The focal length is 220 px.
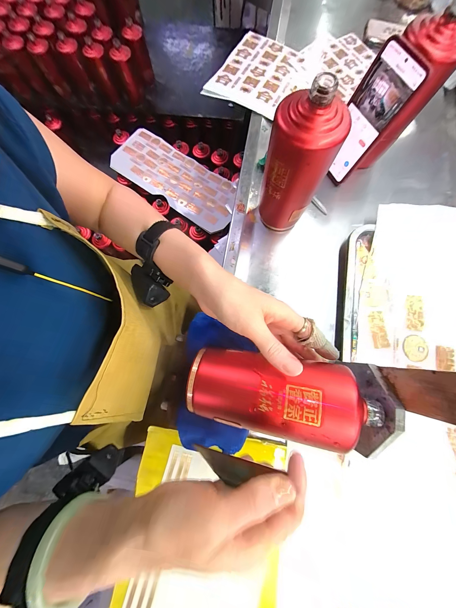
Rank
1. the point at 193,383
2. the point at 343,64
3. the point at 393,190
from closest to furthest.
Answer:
the point at 193,383
the point at 393,190
the point at 343,64

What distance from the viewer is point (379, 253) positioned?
373 mm

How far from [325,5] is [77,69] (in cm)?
98.7

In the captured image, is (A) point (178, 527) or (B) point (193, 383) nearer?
(A) point (178, 527)

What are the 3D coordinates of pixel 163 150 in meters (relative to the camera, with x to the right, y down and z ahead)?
(-0.278, -0.660, 0.929)

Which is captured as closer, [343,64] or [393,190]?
[393,190]

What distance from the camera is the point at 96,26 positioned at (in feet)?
2.644

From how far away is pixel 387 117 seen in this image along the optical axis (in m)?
0.318

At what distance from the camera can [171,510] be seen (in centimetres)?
15.0

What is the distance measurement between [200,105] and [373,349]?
1.162m

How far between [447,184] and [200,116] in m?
0.959

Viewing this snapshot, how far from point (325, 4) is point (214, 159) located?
2.075ft

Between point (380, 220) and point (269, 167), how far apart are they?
8.85 inches

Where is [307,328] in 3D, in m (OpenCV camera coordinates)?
(0.085, 0.027, 0.231)

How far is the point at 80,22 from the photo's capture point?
840mm

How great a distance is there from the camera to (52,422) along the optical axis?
0.509 ft

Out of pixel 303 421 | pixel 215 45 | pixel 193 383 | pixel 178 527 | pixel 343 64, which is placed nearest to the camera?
pixel 178 527

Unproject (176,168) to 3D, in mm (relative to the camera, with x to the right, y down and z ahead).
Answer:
(-217, -568, 903)

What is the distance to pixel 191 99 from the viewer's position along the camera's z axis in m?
0.957

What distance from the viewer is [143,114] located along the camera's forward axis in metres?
0.975

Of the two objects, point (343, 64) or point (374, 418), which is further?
point (343, 64)

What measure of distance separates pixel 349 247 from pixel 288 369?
0.280 metres

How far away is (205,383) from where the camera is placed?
0.241m
